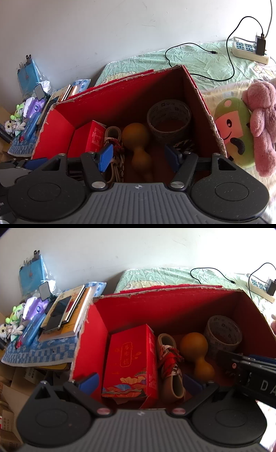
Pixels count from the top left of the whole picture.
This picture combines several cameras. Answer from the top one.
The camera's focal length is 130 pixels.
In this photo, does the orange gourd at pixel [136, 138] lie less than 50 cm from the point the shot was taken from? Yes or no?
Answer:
Yes
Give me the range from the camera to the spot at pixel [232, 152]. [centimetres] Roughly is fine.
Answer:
17 cm
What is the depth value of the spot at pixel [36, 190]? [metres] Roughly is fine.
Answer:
0.04 m
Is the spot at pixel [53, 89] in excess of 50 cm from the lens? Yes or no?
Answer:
Yes
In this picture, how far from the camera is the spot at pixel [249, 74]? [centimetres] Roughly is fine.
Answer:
30 cm
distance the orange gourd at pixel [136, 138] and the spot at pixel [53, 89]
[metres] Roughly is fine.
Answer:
0.72 m
